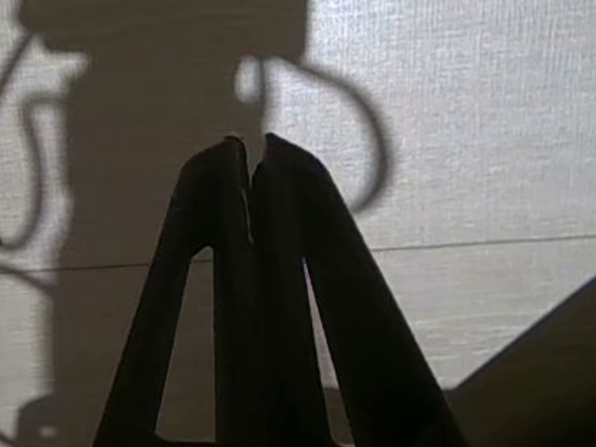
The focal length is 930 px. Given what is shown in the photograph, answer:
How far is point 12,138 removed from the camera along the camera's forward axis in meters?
0.463

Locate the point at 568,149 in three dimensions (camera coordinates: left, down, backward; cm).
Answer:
(-13.4, -3.8, -49.6)

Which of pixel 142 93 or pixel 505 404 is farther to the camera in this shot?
pixel 505 404

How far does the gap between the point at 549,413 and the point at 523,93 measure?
184 millimetres

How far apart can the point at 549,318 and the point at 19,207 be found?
11.40 inches

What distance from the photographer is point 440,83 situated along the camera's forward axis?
0.478 metres

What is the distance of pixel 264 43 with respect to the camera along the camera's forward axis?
0.461 metres

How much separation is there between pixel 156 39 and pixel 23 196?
0.353 feet

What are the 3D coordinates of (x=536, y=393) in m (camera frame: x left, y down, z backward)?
(-0.129, 0.094, -0.543)

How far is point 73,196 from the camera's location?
1.562ft

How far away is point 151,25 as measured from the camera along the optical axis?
452 millimetres

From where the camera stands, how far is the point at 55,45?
17.71 inches

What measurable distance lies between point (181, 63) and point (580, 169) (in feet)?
0.692

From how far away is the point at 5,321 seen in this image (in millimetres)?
496

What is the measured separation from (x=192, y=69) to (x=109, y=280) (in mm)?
122

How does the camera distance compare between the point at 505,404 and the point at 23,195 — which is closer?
the point at 23,195

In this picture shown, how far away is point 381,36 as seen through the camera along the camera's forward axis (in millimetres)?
467

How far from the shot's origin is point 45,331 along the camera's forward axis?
0.501 meters

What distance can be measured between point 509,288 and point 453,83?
117 millimetres

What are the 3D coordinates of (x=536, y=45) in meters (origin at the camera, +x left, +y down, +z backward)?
(-0.114, -0.088, -0.477)
